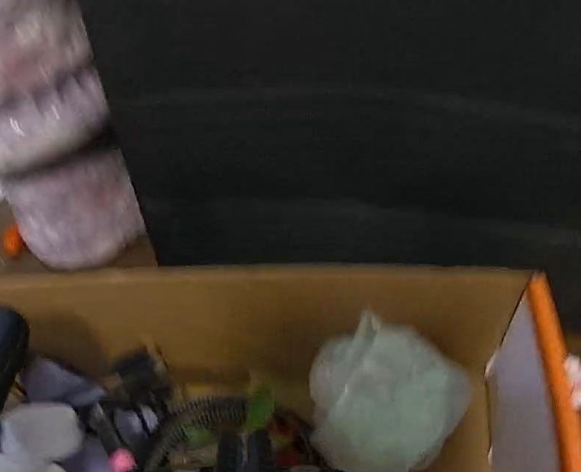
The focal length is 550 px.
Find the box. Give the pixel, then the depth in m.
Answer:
(545, 373), 0.177 m

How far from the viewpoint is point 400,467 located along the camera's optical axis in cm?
19.0

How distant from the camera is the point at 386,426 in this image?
19.3 cm

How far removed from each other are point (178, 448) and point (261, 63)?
0.170 meters

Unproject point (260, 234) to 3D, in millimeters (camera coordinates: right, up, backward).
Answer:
(-16, 1, -290)

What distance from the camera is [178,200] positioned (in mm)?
289

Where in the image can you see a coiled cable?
[200,417]

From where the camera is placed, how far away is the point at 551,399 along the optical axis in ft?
0.553

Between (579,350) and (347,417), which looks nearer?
(347,417)

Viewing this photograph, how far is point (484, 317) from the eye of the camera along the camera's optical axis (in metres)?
0.220

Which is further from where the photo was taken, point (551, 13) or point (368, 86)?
point (368, 86)

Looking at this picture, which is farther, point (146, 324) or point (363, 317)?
point (146, 324)

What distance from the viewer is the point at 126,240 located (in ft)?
1.190

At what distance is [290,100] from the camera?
0.781 ft

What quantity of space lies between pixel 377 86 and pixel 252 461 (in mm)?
167

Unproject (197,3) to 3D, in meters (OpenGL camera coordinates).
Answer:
(-0.037, 0.100, -0.217)

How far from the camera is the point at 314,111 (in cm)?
23.9

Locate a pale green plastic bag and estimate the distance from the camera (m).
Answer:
(378, 399), 0.196 m

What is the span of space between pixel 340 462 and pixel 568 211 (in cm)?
14.6
